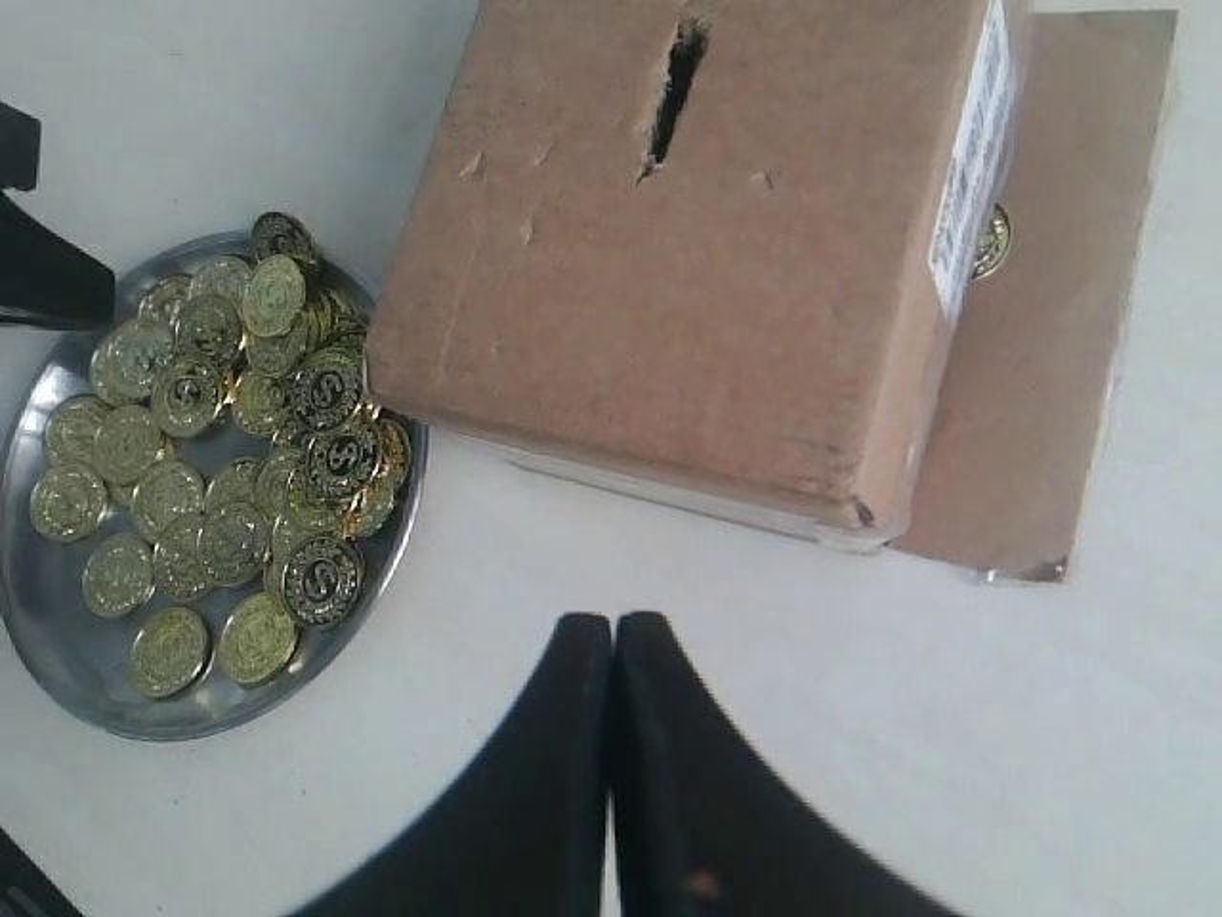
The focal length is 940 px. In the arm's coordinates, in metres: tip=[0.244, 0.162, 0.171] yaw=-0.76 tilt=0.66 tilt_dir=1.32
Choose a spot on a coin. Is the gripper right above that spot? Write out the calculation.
Coin: pixel (117, 581)
Spot straight below the gripper: (815, 651)
Gap right in the picture: about -0.266 m
Gap up in the picture: about 0.020 m
Picture right, in the arm's axes = (cos(yaw), sin(yaw)) = (cos(-0.76), sin(-0.76)) = (0.725, -0.689)
Picture up, in the arm's axes = (-sin(yaw), cos(yaw)) = (0.689, 0.725)
Move = gap right * picture right + gap up * picture up = -0.266 * (0.725, -0.689) + 0.020 * (0.689, 0.725) = (-0.179, 0.198) m
New position = tip + move = (0.244, 0.162) + (-0.179, 0.198) = (0.065, 0.360) m
Distance to move = sqrt((-0.179)^2 + 0.198^2) = 0.267 m
Lined up (within 0.02 m)? 0.267 >= 0.02, so no
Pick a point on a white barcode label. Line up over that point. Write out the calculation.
White barcode label: pixel (990, 90)
Spot straight below the gripper: (815, 651)
Gap right in the picture: about 0.057 m
Gap up in the picture: about 0.142 m
Picture right, in the arm's axes = (cos(yaw), sin(yaw)) = (cos(-0.76), sin(-0.76)) = (0.725, -0.689)
Picture up, in the arm's axes = (-sin(yaw), cos(yaw)) = (0.689, 0.725)
Move = gap right * picture right + gap up * picture up = 0.057 * (0.725, -0.689) + 0.142 * (0.689, 0.725) = (0.139, 0.064) m
New position = tip + move = (0.244, 0.162) + (0.139, 0.064) = (0.383, 0.226) m
Distance to move = sqrt(0.139^2 + 0.064^2) = 0.153 m
Lined up before moving (within 0.02 m)? 0.153 >= 0.02, so no
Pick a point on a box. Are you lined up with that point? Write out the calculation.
Box: pixel (676, 281)
Spot straight below the gripper: (815, 651)
Gap right in the picture: about -0.016 m
Gap up in the picture: about 0.087 m
Picture right, in the arm's axes = (cos(yaw), sin(yaw)) = (cos(-0.76), sin(-0.76)) = (0.725, -0.689)
Picture up, in the arm's axes = (-sin(yaw), cos(yaw)) = (0.689, 0.725)
Move = gap right * picture right + gap up * picture up = -0.016 * (0.725, -0.689) + 0.087 * (0.689, 0.725) = (0.048, 0.074) m
New position = tip + move = (0.244, 0.162) + (0.048, 0.074) = (0.292, 0.236) m
Distance to move = sqrt(0.048^2 + 0.074^2) = 0.088 m
Lined up (within 0.02 m)? 0.088 >= 0.02, so no
